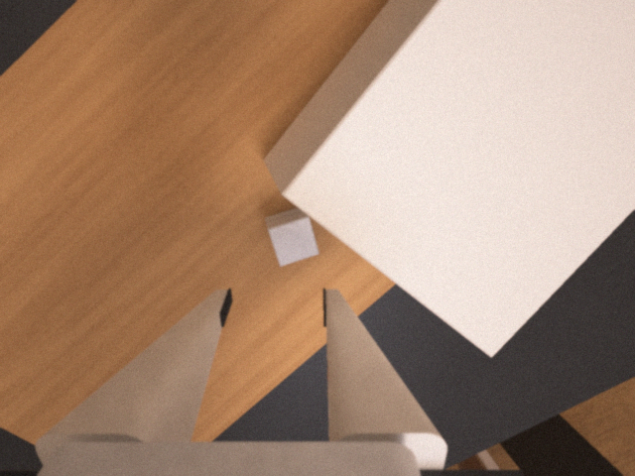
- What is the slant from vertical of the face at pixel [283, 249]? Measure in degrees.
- 90°
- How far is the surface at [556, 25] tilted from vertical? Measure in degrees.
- 90°
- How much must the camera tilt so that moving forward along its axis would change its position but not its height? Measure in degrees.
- 68°
